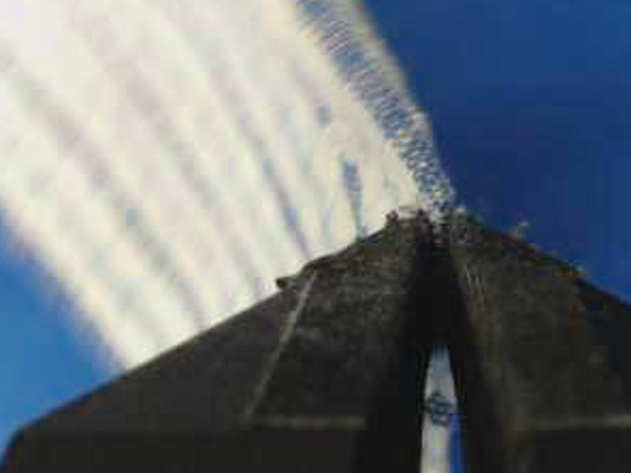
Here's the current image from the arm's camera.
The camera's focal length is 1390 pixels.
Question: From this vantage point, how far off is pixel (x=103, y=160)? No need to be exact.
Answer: about 307 mm

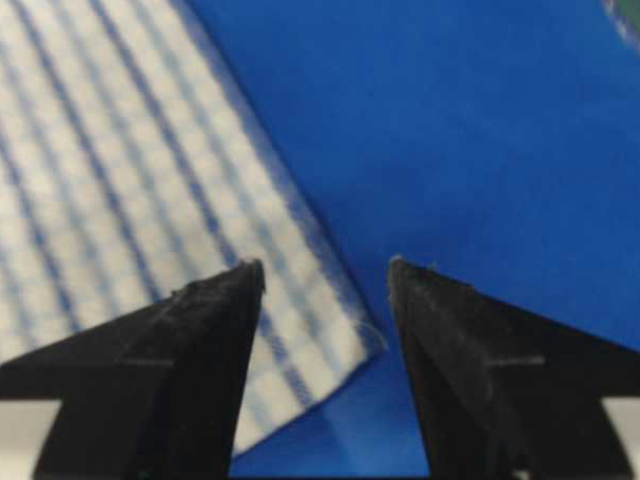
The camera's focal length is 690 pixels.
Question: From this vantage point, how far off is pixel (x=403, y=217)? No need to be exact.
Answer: about 236 mm

